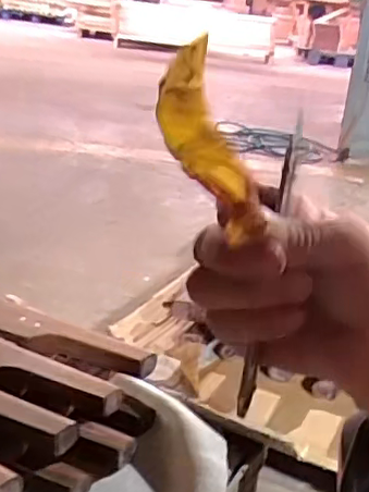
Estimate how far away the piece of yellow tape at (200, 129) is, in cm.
20.5
